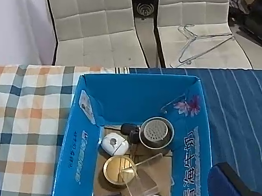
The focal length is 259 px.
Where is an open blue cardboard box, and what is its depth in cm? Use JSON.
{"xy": [192, 164], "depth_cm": 44.0}
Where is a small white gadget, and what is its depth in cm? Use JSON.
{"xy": [113, 143], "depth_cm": 53.0}
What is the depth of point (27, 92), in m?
0.674
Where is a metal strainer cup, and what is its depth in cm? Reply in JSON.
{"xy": [156, 132], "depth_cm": 48.7}
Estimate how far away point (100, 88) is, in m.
0.544
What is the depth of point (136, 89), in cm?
53.7
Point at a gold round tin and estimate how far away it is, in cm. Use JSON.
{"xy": [119, 169], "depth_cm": 48.6}
